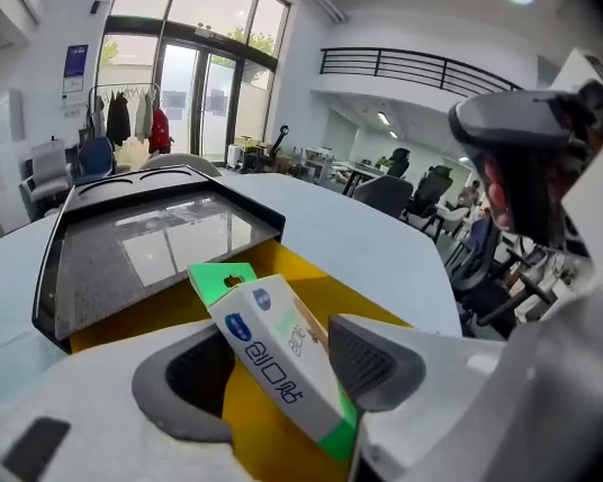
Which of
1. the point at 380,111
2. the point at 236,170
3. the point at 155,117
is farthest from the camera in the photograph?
the point at 380,111

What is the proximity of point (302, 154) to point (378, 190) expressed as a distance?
4.216 m

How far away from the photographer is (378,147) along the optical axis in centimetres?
554.1

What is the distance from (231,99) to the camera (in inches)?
108.58

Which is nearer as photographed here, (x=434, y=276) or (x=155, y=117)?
(x=434, y=276)

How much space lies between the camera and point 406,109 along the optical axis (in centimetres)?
330.5

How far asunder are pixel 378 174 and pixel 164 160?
1.694 m

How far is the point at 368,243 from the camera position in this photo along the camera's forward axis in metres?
0.358

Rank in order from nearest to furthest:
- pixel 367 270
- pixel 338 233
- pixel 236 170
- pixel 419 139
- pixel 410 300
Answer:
pixel 410 300, pixel 367 270, pixel 338 233, pixel 236 170, pixel 419 139

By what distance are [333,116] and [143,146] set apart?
5594 millimetres

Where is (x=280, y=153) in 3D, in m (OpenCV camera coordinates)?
(-0.497, -2.225, 3.952)

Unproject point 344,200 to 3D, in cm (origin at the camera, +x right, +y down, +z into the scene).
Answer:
(15.8, -14.6, 60.0)

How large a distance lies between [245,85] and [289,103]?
120.1 cm

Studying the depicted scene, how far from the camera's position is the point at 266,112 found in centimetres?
357.9

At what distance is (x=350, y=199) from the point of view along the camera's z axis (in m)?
0.630

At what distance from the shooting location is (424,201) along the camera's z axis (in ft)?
7.082

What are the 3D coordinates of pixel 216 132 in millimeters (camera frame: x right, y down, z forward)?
(-1783, -2356, 2961)

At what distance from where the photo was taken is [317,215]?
0.434 metres

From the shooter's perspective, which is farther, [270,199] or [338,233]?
[270,199]

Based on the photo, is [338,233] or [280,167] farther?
[280,167]

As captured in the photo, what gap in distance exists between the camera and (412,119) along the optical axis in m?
3.865

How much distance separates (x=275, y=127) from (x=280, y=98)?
0.733 metres

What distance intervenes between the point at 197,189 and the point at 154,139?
9.465ft
